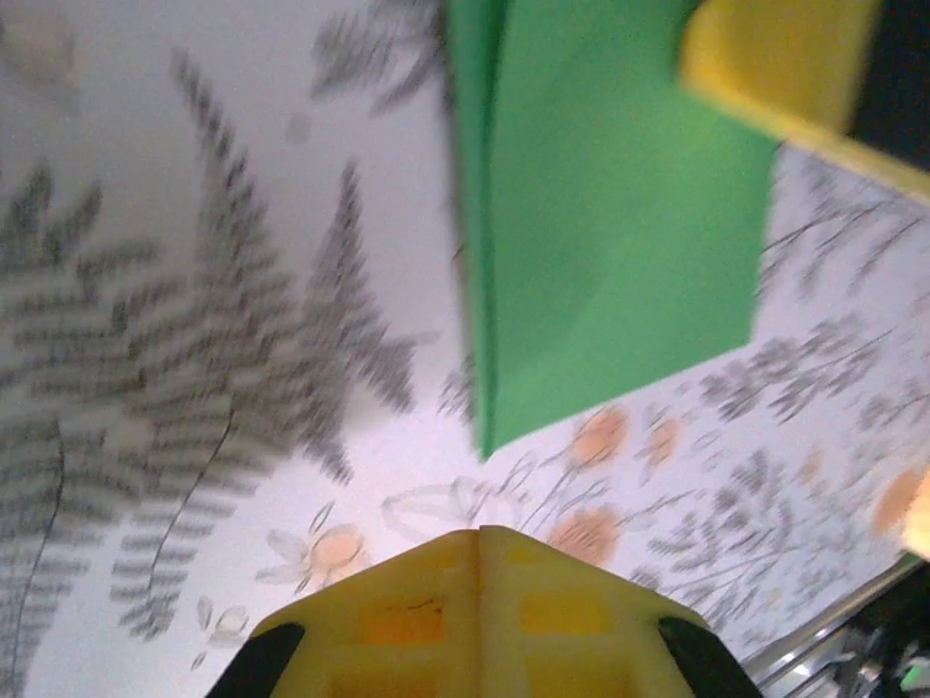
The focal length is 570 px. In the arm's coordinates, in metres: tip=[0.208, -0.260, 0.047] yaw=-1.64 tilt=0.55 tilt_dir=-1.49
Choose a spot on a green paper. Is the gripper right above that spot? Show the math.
Green paper: pixel (611, 218)
Going straight down, the gripper lands at: (395, 461)
Error right in the picture ≈ 0.055 m
Error up in the picture ≈ 0.047 m
Picture right, in the arm's axes = (cos(yaw), sin(yaw)) = (cos(-1.64), sin(-1.64)) = (-0.069, -0.998)
Picture up, in the arm's axes = (-sin(yaw), cos(yaw)) = (0.998, -0.069)
Move = error right · picture right + error up · picture up = 0.055 · (-0.069, -0.998) + 0.047 · (0.998, -0.069) = (0.043, -0.058) m
Goal = tip + move = (0.208, -0.260) + (0.043, -0.058) = (0.251, -0.318) m
Length of the move = √(0.043² + (-0.058)²) = 0.072 m
Lined up (within 0.02 m)? 0.072 ≥ 0.02, so no
